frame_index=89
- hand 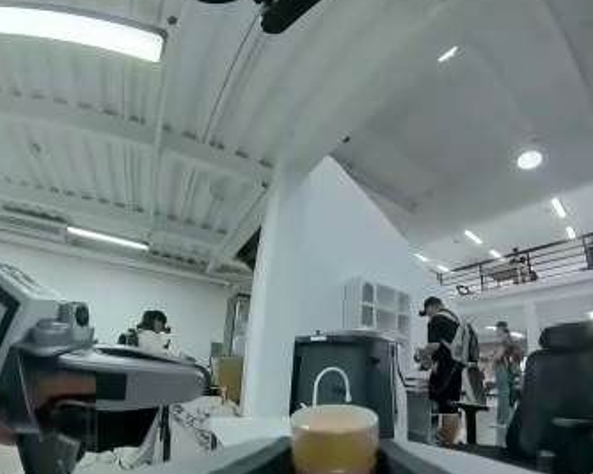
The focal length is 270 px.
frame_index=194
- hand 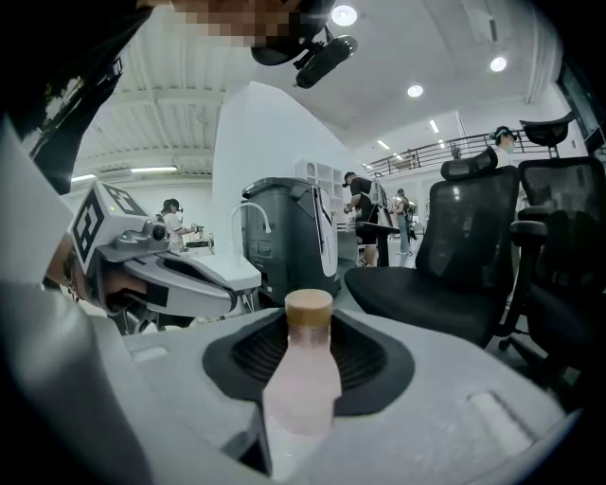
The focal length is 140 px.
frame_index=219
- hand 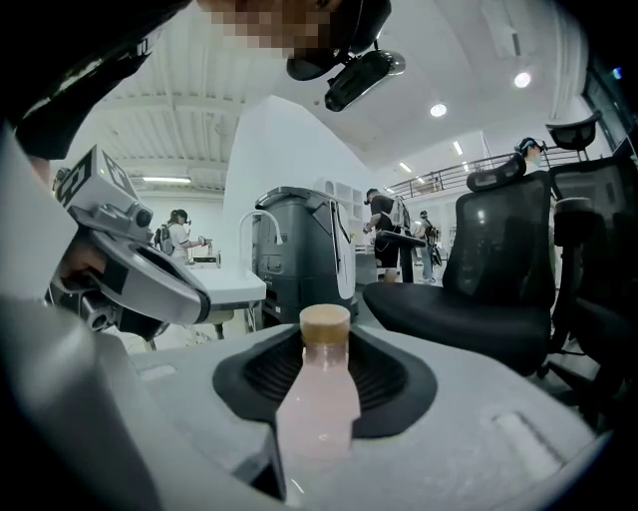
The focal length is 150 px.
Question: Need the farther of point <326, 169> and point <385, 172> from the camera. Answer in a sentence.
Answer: Point <385, 172> is more distant.

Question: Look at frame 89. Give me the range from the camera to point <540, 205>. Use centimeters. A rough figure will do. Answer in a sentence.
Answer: It's roughly 563 cm from the lens.

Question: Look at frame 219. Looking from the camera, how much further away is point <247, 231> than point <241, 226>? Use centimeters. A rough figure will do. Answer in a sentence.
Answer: The gap is 48 cm.

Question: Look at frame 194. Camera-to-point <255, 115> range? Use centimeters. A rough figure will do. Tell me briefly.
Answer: Roughly 186 cm.

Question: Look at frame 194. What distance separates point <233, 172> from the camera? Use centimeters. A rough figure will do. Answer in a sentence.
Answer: The depth is 114 cm.

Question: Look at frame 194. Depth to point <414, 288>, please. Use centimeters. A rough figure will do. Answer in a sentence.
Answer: That's 41 cm.

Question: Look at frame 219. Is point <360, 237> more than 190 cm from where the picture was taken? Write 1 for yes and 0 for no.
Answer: 1

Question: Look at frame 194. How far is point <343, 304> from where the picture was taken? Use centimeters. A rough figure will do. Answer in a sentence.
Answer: I'd say 122 cm.

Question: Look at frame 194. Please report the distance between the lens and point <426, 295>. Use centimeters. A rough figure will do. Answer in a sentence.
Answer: That's 35 cm.

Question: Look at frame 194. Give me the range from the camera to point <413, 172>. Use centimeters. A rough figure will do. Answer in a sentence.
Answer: Its depth is about 408 cm.

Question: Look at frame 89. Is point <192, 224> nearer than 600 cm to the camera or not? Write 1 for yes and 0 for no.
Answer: 1

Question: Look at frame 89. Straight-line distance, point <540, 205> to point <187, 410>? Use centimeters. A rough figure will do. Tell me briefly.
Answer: 852 cm

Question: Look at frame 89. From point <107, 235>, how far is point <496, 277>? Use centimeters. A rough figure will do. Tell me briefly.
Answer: Best guess: 798 cm.

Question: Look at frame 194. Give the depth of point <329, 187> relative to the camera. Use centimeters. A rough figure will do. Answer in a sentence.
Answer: The depth is 265 cm.

